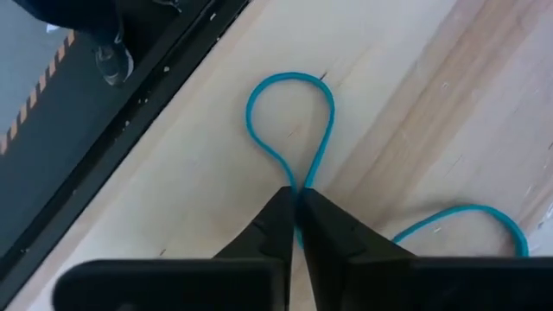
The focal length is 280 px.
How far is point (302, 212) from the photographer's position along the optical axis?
0.096m

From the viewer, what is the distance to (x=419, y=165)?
104 millimetres

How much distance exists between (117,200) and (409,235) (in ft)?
0.356

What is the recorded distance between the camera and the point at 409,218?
104 millimetres

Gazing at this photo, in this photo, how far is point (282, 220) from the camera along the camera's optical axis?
7.7cm

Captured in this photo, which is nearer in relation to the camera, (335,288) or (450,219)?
(335,288)

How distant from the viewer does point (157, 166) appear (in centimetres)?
10.2

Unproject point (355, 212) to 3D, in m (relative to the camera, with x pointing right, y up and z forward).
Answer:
(0.030, -0.021, 0.104)

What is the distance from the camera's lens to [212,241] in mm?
103

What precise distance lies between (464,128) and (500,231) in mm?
41

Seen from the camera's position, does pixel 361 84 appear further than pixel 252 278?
Yes

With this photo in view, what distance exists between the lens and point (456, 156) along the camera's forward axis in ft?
0.340

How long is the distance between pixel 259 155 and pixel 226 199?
0.020 metres

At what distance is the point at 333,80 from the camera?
101mm

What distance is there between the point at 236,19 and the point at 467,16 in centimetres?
8.5

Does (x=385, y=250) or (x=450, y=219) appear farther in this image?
(x=450, y=219)

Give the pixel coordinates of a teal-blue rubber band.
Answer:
(289, 130)

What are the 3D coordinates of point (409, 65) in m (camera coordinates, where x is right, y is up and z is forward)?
(0.050, 0.033, 0.104)
